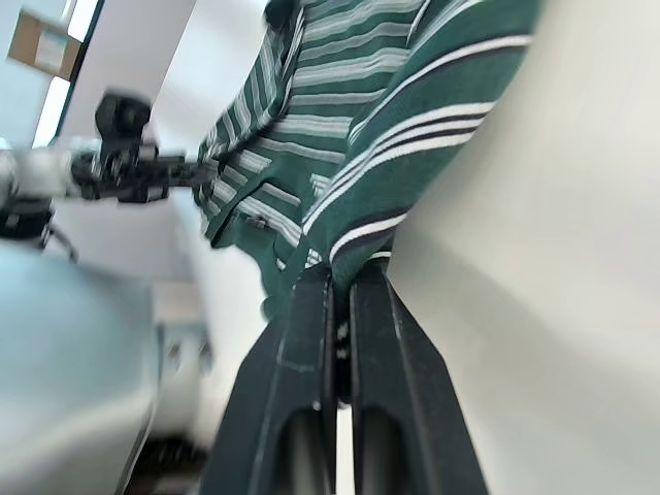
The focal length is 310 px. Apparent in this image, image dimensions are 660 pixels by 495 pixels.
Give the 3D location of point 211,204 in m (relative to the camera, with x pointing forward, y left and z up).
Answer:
(0.323, 0.125, 0.058)

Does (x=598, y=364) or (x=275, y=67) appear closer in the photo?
(x=598, y=364)

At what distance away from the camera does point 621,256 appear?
0.081 m

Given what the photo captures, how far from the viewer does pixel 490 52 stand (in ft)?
0.290

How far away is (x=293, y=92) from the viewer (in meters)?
0.255

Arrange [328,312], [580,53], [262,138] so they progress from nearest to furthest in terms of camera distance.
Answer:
[328,312]
[580,53]
[262,138]

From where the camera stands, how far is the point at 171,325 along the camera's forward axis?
27.9 cm

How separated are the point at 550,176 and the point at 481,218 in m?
0.022

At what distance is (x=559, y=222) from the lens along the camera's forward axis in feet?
0.301

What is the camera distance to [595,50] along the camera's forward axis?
9.2 cm

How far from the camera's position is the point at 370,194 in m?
0.088

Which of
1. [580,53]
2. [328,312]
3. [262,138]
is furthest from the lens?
[262,138]

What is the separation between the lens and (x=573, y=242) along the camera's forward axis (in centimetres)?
8.9

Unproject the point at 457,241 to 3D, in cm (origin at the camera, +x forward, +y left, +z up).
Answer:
(11.1, -4.4, 0.7)

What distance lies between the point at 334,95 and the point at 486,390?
0.631 ft

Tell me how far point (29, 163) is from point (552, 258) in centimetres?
47.3

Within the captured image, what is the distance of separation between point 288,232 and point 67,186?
28.7cm

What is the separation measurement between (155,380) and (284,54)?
283 mm

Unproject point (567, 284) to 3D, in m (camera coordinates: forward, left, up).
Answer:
(0.088, -0.066, -0.007)

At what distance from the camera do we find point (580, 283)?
8.6 cm

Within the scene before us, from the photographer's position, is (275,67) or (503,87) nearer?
(503,87)

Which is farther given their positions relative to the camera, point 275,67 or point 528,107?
point 275,67
